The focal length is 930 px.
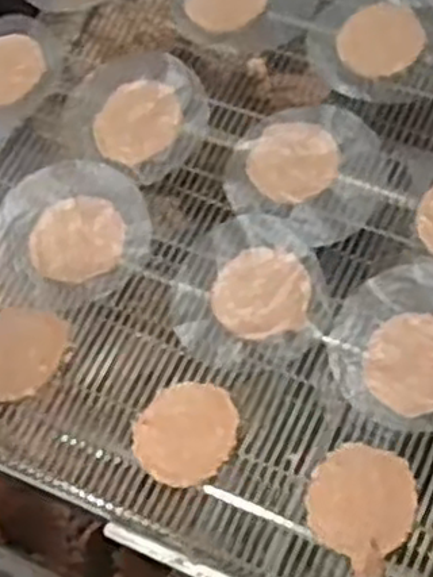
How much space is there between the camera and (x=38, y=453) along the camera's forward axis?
2.148 ft

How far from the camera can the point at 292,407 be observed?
2.066 feet

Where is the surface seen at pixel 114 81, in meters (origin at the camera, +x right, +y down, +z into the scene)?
(-0.084, -0.170, 0.781)

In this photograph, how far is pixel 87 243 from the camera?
717 millimetres

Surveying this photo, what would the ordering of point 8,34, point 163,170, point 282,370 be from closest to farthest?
point 282,370 → point 163,170 → point 8,34

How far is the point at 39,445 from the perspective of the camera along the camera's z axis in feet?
2.145

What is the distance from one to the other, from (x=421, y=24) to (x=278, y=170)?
0.583ft

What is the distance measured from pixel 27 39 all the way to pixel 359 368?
411 millimetres

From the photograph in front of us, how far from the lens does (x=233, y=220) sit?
70.6cm

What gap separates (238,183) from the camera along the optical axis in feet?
2.363

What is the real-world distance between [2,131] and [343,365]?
14.06 inches

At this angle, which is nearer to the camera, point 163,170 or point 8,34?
point 163,170

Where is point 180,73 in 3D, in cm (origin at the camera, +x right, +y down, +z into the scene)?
(-2.9, -17.7, 78.0)

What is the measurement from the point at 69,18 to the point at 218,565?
49.6 cm

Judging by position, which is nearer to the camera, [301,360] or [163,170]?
[301,360]

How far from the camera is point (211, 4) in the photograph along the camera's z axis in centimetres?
80.3

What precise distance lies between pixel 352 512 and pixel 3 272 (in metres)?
0.321

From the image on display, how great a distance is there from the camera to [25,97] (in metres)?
0.797

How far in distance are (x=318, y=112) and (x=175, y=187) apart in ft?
0.421

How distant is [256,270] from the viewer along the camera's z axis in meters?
0.677

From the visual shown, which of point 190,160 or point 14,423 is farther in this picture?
point 190,160

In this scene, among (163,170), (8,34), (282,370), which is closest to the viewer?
(282,370)

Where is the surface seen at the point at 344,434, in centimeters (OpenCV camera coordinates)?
(8.6, 9.8, 61.4)
